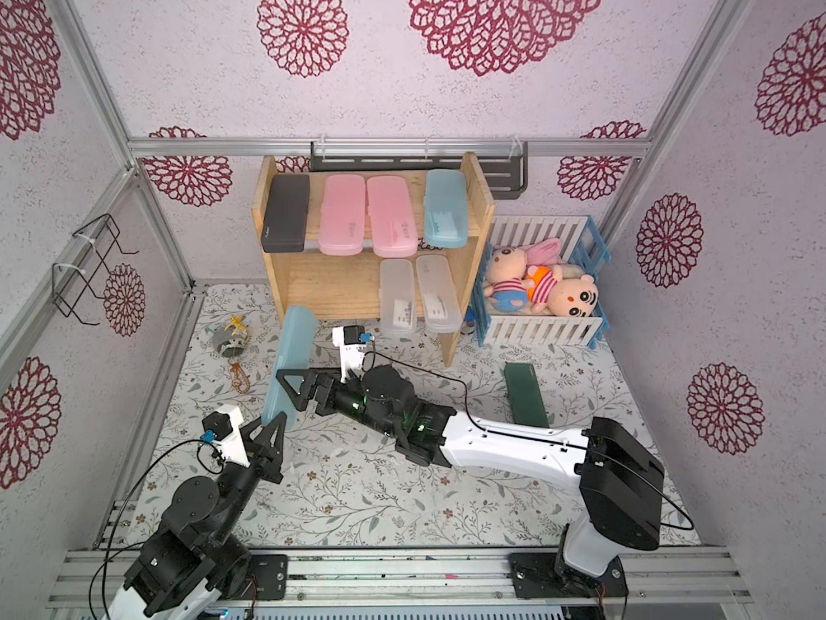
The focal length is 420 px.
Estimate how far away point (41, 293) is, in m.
0.705
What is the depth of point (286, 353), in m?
0.699
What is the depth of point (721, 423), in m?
0.801
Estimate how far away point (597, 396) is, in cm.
99.3
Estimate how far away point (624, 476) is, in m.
0.445
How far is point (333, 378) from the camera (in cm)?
63.2
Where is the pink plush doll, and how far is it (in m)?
(509, 267), 1.064 m
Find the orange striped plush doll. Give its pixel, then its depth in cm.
(563, 289), 102.7 cm
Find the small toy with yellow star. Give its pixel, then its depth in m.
(233, 341), 1.027 m
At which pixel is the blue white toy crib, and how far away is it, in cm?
(582, 244), 116.6 cm
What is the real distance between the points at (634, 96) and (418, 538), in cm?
102.3
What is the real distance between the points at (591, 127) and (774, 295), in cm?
49.9
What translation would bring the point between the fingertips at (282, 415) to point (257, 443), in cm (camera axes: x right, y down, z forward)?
-2.5, 2.6, -7.0
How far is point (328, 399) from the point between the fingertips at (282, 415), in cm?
10.9
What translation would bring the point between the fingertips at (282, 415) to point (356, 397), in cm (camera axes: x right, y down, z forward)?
12.5, -4.1, -6.1
